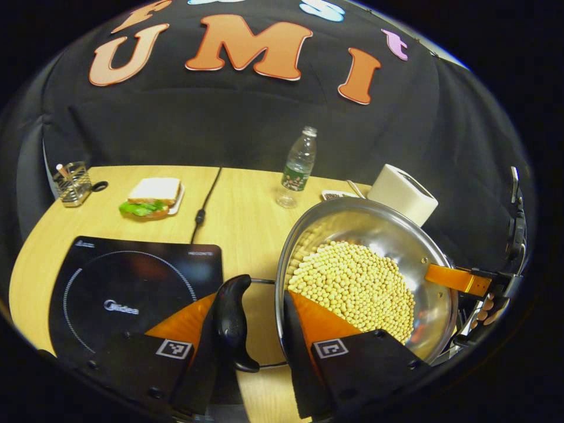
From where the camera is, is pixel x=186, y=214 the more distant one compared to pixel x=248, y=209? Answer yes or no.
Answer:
No.
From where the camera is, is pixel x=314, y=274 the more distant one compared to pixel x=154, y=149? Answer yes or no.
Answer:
No.
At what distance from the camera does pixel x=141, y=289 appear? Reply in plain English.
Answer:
The depth of pixel x=141, y=289 is 17.3 cm.
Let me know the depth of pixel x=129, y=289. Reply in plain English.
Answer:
Measured from the camera, pixel x=129, y=289 is 16.5 cm away.
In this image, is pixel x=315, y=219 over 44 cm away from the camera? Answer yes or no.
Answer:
No.
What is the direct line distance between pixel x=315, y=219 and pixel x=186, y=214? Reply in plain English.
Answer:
The 3D distance between pixel x=315, y=219 and pixel x=186, y=214 comes to 30.0 cm.
